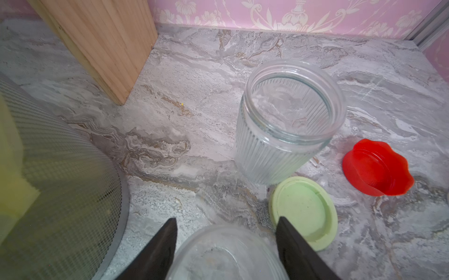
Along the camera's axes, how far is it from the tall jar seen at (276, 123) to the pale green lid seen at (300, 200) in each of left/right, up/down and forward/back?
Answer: Right by 2.4 inches, then down by 3.4 inches, then forward by 3.6 inches.
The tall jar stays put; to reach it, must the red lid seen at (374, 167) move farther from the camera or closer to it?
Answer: Closer.
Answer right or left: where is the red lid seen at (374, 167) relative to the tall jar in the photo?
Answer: Right.
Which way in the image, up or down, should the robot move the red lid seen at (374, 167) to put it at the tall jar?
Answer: Up.
